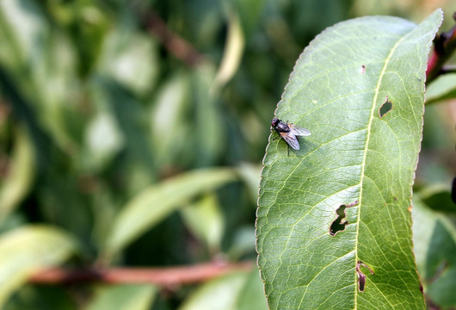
Operator: Tell me the distance from the viewpoint to the twig @ 141,275. Use centimeters.
Robot: approximately 23 cm
Operator: What's the camera depth reading for the green leaf @ 162,204? Use centimeters.
Robot: approximately 23 cm
Operator: Next, the distance between the fly @ 289,132 and the twig @ 141,275. Use centimeters.
Robot: approximately 11 cm
